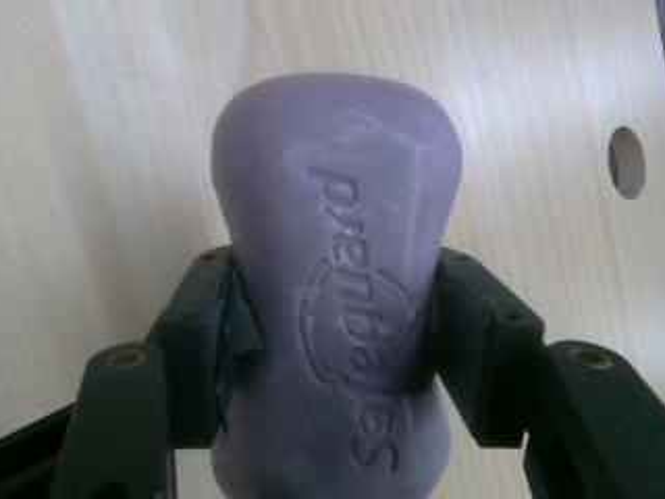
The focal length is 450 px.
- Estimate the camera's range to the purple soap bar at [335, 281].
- 71 mm.
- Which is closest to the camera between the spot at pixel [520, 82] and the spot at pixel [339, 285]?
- The spot at pixel [339, 285].
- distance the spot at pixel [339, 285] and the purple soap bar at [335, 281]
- 1 mm.
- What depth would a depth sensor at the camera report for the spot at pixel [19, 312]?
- 125 mm.
